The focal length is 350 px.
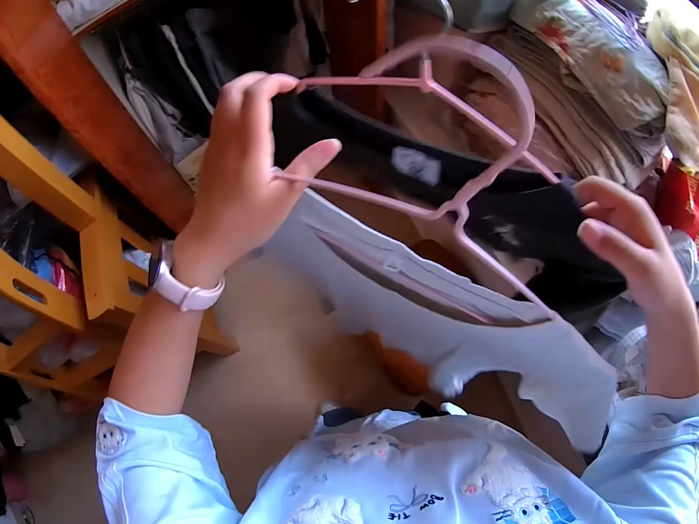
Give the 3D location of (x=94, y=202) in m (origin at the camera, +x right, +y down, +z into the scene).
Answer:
(-0.657, -0.169, 0.722)

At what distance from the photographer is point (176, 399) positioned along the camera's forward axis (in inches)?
10.34

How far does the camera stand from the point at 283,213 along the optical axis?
0.759 ft

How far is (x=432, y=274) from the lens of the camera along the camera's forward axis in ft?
0.844

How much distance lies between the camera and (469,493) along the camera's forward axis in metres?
0.216

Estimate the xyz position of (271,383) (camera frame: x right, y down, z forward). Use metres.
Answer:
(-0.367, 0.565, 1.543)

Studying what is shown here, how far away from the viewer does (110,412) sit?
0.221m

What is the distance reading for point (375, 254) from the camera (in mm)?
273

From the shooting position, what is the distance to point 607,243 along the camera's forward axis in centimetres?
16.4

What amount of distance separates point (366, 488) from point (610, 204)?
28.8 cm

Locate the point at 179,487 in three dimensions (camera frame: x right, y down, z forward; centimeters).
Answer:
(-13.4, 16.9, 20.4)

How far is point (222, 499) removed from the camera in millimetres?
244

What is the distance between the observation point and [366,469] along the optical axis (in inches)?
10.80

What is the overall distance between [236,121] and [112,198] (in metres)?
0.916

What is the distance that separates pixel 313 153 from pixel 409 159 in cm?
9.6
